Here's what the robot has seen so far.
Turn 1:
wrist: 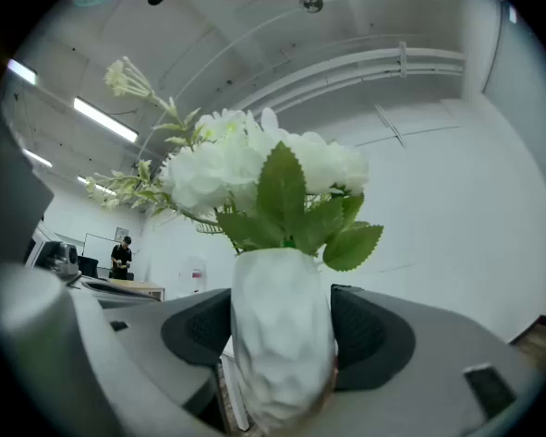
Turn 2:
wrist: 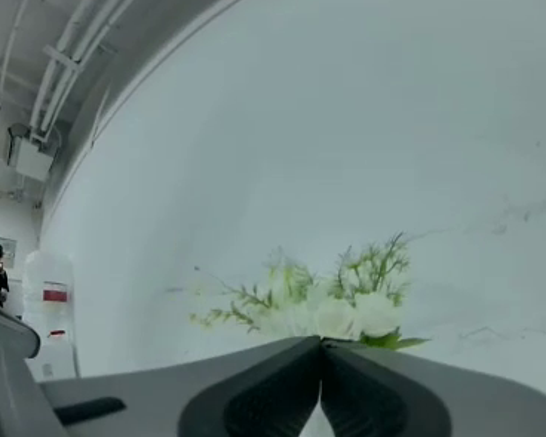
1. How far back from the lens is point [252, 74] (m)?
roughly 0.58 meters
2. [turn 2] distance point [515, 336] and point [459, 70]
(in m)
roughly 0.44 meters
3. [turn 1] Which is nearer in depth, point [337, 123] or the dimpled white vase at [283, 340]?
the dimpled white vase at [283, 340]
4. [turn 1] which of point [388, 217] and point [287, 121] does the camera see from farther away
point [287, 121]
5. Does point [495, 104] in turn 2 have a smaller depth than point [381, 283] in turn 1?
yes
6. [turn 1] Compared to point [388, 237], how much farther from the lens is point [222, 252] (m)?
roughly 0.92 meters
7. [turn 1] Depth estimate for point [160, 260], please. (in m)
roughly 2.96 meters
